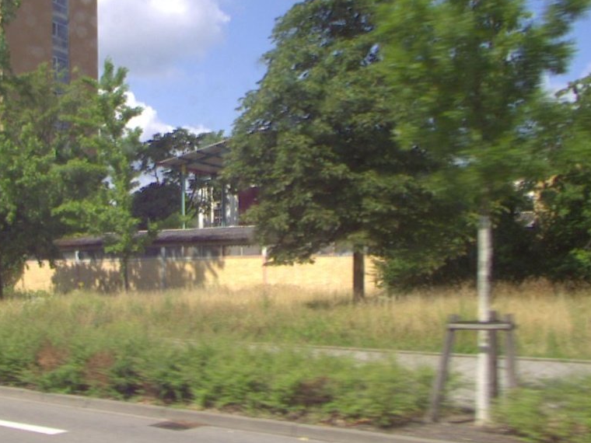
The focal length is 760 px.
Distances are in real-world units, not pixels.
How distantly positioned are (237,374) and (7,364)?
13.3 ft

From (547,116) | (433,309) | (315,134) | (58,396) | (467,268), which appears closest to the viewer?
(547,116)

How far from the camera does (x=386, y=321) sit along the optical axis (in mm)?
17158

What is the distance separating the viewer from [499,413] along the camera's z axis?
7734mm

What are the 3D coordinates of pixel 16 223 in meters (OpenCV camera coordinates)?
(-10.63, -0.02, 28.04)

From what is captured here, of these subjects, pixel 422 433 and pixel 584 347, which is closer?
pixel 422 433

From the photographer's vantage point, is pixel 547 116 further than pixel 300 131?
No

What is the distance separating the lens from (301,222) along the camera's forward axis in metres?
21.8

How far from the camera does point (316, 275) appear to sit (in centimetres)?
3264

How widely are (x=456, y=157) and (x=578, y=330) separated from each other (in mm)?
6230

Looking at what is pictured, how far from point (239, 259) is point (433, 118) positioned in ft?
86.4

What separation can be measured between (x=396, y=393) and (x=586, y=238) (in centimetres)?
1967

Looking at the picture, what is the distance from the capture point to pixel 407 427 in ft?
27.3

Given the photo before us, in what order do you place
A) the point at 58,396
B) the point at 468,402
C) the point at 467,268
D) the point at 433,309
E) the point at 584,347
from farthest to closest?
the point at 467,268, the point at 433,309, the point at 584,347, the point at 58,396, the point at 468,402

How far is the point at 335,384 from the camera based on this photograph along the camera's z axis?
8.88 metres

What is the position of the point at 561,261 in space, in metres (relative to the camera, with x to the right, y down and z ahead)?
(8.14, 1.30, 26.27)

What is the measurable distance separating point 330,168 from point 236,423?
39.2ft

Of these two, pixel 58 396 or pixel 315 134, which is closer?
pixel 58 396

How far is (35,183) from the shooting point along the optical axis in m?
24.8

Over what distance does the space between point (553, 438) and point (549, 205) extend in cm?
1712

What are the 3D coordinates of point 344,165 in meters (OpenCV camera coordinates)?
(1.15, -1.33, 20.11)

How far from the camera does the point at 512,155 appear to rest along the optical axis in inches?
308

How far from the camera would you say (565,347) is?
45.7 ft
